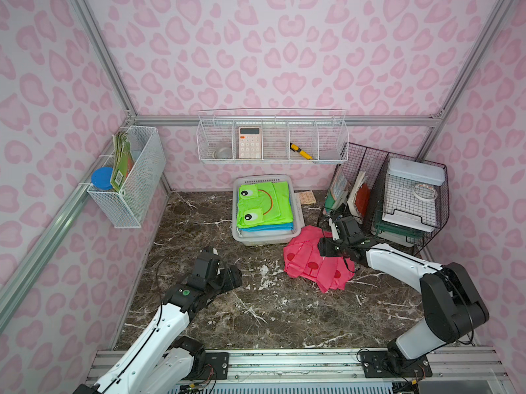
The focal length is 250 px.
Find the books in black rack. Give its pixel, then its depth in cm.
(358, 202), 107.6 cm
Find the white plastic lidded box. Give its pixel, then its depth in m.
(407, 199), 0.907 m
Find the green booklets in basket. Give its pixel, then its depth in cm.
(124, 159), 74.3 cm
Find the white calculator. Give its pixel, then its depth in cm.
(250, 145), 95.9 cm
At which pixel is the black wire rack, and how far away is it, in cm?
(406, 198), 91.4 cm
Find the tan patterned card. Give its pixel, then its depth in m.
(306, 197), 1.191 m
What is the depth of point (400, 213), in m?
0.881
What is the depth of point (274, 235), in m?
0.977
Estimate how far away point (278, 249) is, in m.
1.017
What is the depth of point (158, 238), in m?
1.059
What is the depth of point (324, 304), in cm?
87.2
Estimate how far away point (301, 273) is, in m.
0.925
